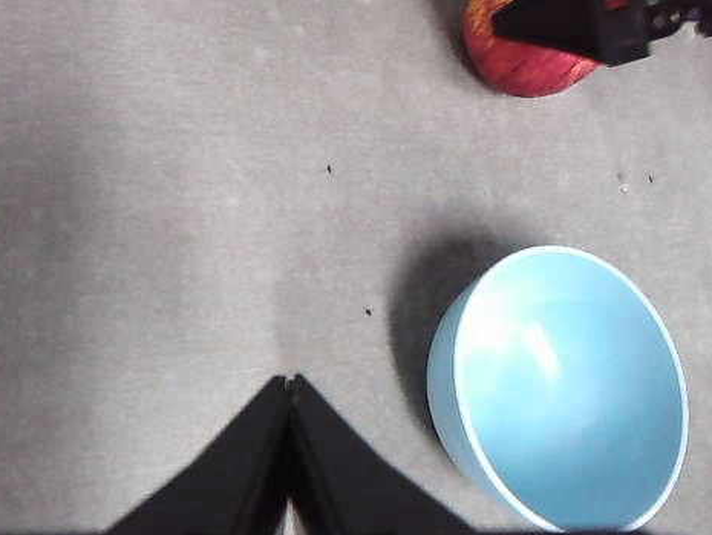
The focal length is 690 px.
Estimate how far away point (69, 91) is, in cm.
30.2
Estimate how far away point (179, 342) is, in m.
0.29
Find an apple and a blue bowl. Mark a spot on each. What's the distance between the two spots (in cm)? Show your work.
Apple: pixel (525, 71), depth: about 36.5 cm
Blue bowl: pixel (559, 394), depth: about 34.4 cm
Offset in the image plane: about 16.5 cm
Depth offset = 36.5 - 34.4 = 2.1 cm
Total distance = sqrt(offset in the image plane^2 + depth offset^2) = sqrt(16.5^2 + 2.1^2) = 16.6 cm
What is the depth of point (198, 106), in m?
0.32
